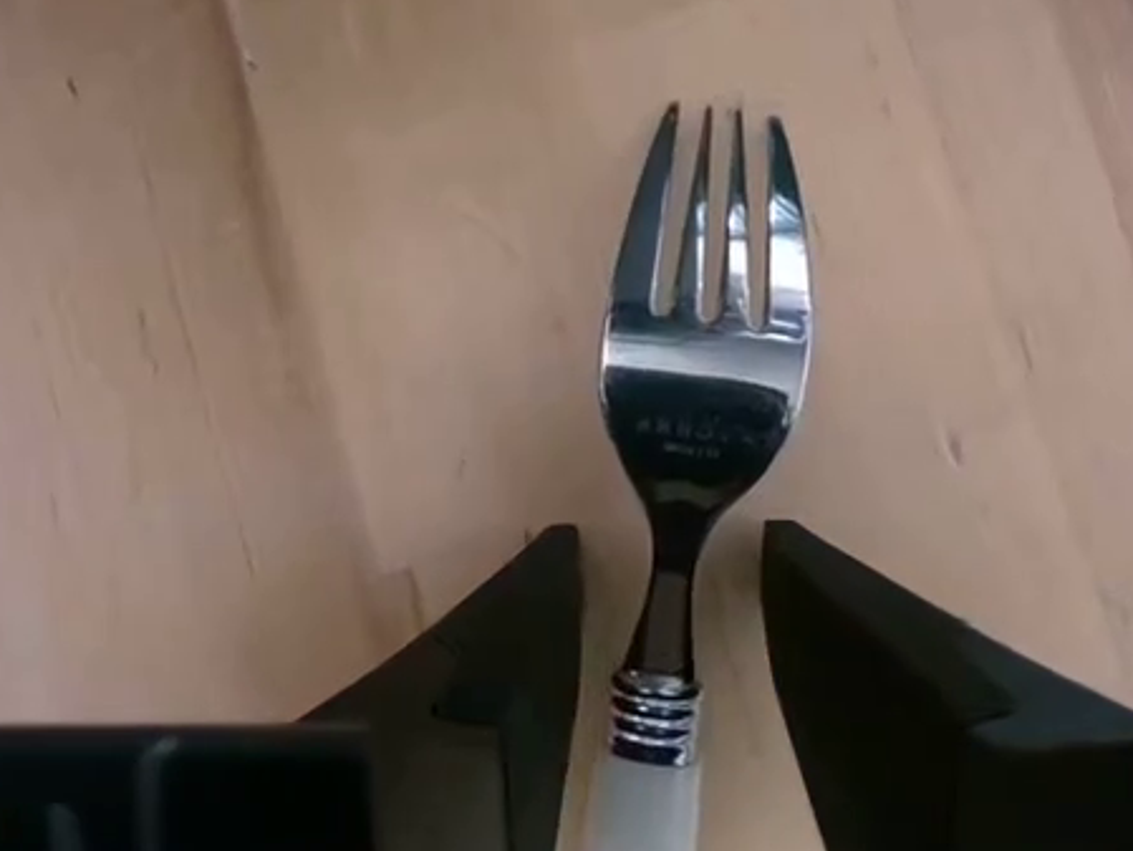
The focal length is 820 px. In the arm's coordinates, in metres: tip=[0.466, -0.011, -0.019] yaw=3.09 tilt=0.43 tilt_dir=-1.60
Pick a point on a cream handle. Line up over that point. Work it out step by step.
Cream handle: pixel (647, 814)
Going straight down, the gripper lands at: (680, 551)
Gap right in the image ~ -0.006 m
Gap up in the image ~ -0.025 m
Image right, in the arm's axes = (cos(yaw), sin(yaw)) = (cos(3.09), sin(3.09)) = (-0.999, 0.052)
Image up, in the arm's axes = (-sin(yaw), cos(yaw)) = (-0.052, -0.999)
Move = gap right * image right + gap up * image up = -0.006 * (-0.999, 0.052) + (-0.025) * (-0.052, -0.999) = (0.007, 0.025) m
Goal = tip + move = (0.466, -0.011) + (0.007, 0.025) = (0.473, 0.014) m
Distance to move = sqrt(0.007**2 + 0.025**2) = 0.026 m
Lined up to begin with (within 0.02 m)? 0.026 >= 0.02, so no
